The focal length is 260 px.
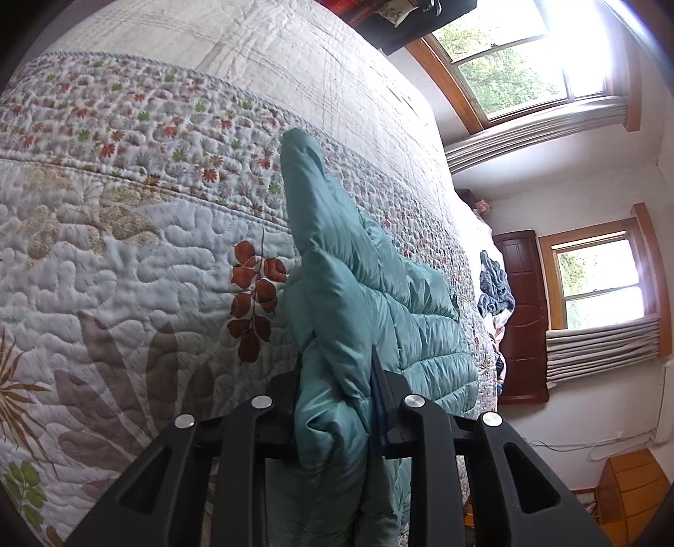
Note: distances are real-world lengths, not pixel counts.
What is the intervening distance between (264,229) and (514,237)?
116.50 inches

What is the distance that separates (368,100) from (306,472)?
59.5 centimetres

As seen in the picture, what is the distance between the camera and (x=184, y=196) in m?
0.18

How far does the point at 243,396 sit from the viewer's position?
19.2 cm

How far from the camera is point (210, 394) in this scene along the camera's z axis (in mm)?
173

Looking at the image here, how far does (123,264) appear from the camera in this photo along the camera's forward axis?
140 millimetres

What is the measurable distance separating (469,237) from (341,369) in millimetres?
2018

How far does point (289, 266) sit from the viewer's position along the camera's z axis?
0.25 metres

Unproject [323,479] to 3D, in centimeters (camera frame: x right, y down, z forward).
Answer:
(-0.4, 6.6, 6.9)

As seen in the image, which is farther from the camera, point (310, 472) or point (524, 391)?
point (524, 391)

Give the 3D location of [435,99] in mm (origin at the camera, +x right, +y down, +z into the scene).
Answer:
(779, -1464, 1536)

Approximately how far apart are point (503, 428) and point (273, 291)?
0.691 feet

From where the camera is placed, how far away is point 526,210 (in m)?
2.33

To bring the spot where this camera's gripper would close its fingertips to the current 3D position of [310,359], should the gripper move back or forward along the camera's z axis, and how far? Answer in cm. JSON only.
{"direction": "back", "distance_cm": 3.4}

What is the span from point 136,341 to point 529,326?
282.7 cm

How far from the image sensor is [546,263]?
6.872 ft

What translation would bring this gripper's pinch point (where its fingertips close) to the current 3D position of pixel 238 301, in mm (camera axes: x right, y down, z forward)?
(-83, -21, 77)

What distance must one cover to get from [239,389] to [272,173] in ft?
0.70

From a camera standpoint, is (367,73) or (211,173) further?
(367,73)

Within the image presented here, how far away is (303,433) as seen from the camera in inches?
2.80

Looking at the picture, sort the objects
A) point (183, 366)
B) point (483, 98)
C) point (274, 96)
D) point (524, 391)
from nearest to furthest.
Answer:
point (183, 366)
point (274, 96)
point (483, 98)
point (524, 391)

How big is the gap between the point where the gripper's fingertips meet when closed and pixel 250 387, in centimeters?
11.3

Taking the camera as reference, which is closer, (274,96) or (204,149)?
(204,149)

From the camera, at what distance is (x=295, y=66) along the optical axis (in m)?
0.30

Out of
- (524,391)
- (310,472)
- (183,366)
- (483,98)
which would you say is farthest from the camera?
(524,391)

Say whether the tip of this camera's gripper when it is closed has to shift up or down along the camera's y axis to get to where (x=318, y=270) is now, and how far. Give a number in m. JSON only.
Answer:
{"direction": "up", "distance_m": 0.040}

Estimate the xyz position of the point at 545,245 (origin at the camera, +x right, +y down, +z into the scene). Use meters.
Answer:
(2.284, -0.430, 2.119)
